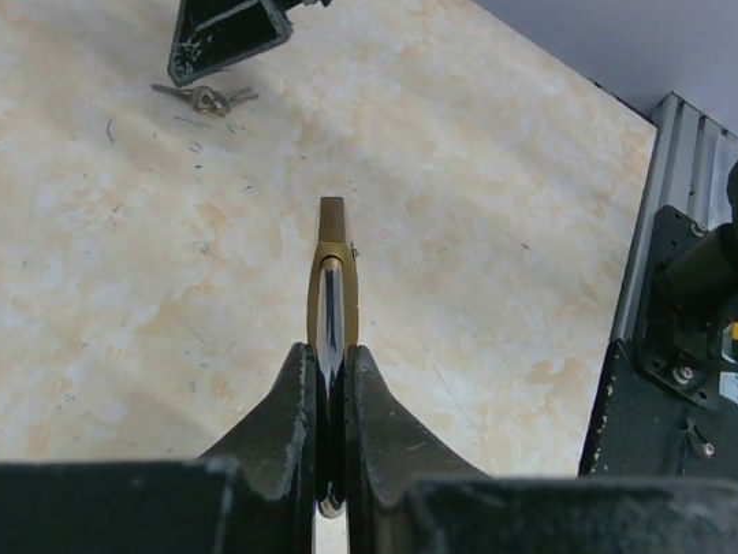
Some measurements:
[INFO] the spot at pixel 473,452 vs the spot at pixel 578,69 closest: spot at pixel 473,452
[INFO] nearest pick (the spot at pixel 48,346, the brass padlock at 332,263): brass padlock at 332,263
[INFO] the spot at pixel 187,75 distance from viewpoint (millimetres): 334
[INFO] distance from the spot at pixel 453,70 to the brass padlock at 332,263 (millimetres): 423
